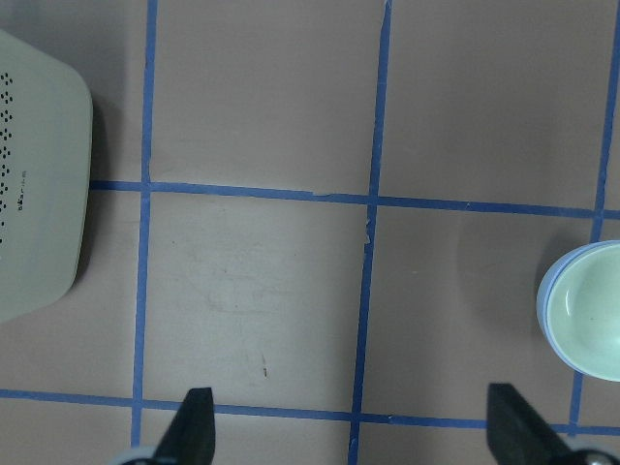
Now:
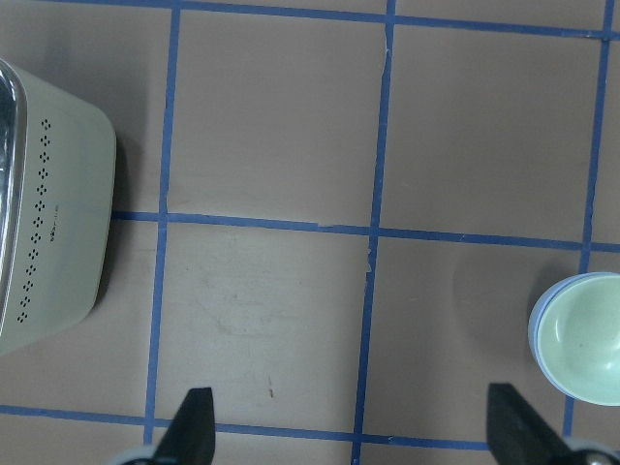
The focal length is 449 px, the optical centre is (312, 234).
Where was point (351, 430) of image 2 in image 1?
[349, 410]
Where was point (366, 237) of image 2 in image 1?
[364, 207]
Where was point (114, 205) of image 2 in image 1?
[92, 174]
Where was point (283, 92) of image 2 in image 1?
[273, 49]
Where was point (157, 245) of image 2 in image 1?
[140, 217]
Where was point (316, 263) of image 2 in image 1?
[311, 235]
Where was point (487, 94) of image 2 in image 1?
[495, 50]
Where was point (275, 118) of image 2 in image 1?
[265, 78]
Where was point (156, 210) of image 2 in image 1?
[138, 179]
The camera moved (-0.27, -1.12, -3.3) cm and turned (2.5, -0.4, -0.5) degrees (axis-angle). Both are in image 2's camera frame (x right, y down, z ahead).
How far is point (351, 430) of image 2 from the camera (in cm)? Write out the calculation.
Same point in image 1: (349, 410)
Lens distortion: small
Corrected for the turn = (349, 410) rotated by (-2.5, 0.4, 0.5) degrees = (351, 433)
Parallax in y = 433 - 430 = 3 px, too small to triangulate
Estimated depth ≈ 51.6 cm
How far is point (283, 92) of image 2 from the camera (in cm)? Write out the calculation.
Same point in image 1: (273, 49)
Lens distortion: small
Corrected for the turn = (273, 49) rotated by (-2.5, 0.4, 0.5) degrees = (278, 71)
Parallax in y = 71 - 92 = -21 px
Pixels from centre = 71 - 234 = -163 px
Depth = (focal length * move down - pixels from centre * move ahead) / parallax = (449 * (-1.12) - (-163) * (-3.3)) / (-21) = (-502.88 - 537.9) / (-21) = -1040.78 / (-21) = 49.6 cm
